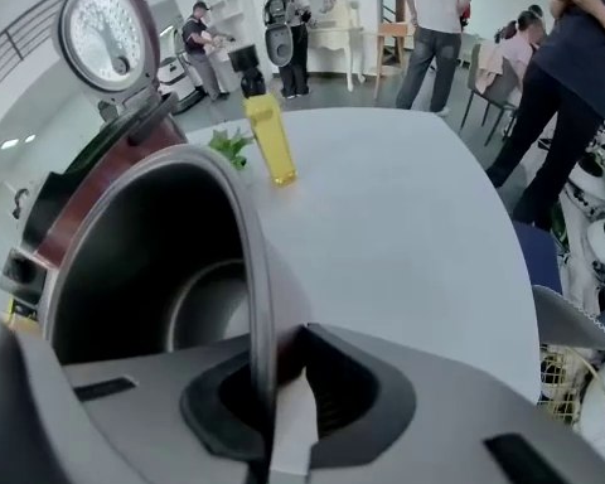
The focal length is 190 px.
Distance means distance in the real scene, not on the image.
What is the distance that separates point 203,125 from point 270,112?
300.2cm

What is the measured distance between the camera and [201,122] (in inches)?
95.85

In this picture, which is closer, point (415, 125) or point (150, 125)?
point (150, 125)

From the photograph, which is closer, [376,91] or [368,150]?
[368,150]

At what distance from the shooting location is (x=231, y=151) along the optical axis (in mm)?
260

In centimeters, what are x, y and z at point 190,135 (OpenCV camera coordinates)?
(-36.9, -34.4, 52.3)

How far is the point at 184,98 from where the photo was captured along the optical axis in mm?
2822

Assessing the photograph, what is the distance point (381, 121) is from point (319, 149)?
0.549ft

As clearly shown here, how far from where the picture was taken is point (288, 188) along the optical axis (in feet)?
1.046

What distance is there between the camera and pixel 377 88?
66.75 inches

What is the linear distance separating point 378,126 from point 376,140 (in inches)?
2.11

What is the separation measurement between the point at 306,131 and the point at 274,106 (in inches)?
7.53

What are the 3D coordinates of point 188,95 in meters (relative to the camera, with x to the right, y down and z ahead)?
(-2.280, -2.854, 2.839)

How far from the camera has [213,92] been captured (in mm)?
2588

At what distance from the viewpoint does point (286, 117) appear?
432 millimetres

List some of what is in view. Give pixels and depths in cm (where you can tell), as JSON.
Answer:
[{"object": "yellow bottle", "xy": [272, 139], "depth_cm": 25.2}, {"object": "inner pot", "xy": [148, 284]}]

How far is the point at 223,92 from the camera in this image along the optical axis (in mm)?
2846

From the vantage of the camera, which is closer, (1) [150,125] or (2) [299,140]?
(1) [150,125]
